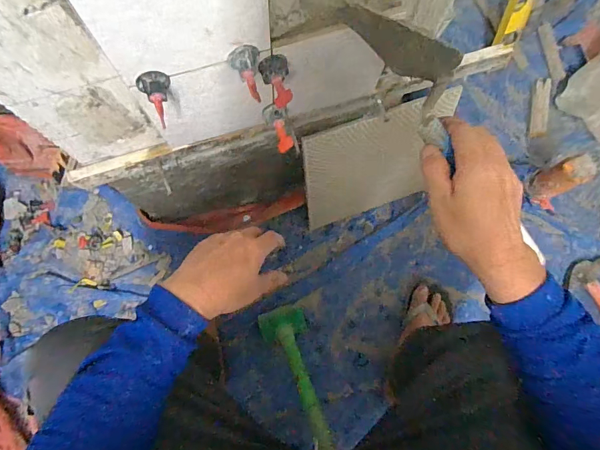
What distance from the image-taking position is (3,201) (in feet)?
2.68

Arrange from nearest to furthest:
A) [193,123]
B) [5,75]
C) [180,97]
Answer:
[5,75] < [180,97] < [193,123]

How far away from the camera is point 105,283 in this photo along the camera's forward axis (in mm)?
824

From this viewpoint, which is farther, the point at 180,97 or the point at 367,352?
the point at 367,352

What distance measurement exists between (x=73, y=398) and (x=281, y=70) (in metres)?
0.38

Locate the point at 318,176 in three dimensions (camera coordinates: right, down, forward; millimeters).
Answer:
(35, -92, 731)

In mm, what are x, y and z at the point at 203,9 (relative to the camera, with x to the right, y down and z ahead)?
(-80, -178, 311)

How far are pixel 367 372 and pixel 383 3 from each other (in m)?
0.69

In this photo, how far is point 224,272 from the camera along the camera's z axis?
1.231ft

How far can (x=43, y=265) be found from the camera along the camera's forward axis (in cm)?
82.9

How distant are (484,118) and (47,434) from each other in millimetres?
1027

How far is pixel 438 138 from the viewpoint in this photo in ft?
1.20

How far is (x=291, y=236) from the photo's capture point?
87.3 centimetres

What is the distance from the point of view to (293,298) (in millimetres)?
849

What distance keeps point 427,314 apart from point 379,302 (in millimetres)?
104

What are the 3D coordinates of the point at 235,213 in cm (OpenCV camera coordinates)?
(-14.0, -2.5, 81.3)

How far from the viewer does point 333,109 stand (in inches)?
22.05

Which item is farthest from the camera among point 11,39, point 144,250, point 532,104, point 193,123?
point 532,104

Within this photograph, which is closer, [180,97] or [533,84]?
[180,97]

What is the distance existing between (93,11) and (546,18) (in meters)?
1.28

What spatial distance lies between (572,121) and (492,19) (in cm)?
34.7

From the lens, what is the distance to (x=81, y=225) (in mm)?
854

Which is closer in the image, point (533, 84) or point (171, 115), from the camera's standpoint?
point (171, 115)
